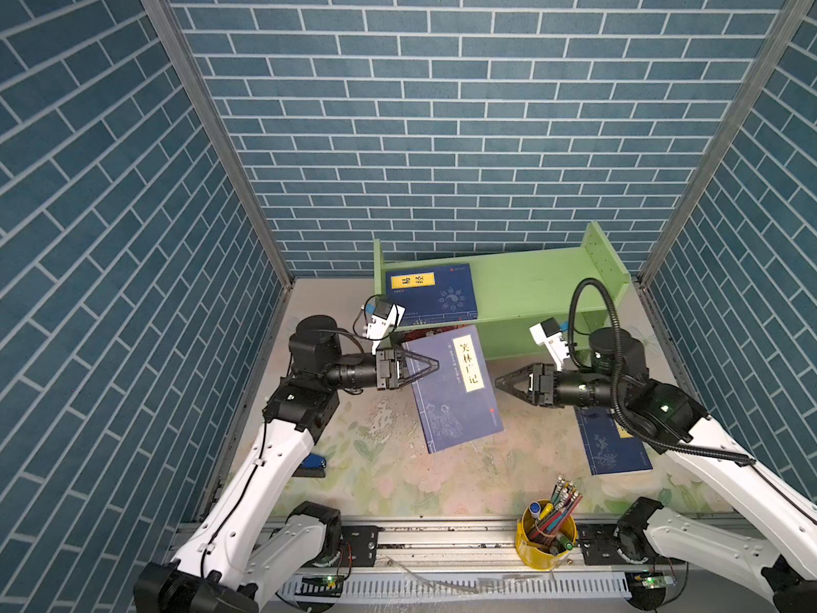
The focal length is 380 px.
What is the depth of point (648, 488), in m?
0.830
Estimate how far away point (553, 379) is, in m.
0.576
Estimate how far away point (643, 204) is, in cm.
107.7
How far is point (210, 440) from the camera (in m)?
0.893
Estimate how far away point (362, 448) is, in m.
0.889
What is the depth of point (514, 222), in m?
1.118
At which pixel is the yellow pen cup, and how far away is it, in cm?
(546, 532), 69.0 cm
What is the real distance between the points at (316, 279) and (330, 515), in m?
0.832
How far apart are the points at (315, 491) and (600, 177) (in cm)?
104.5
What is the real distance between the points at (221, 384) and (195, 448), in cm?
15.8
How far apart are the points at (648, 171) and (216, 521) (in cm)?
113.8
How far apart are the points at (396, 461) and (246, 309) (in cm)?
60.1
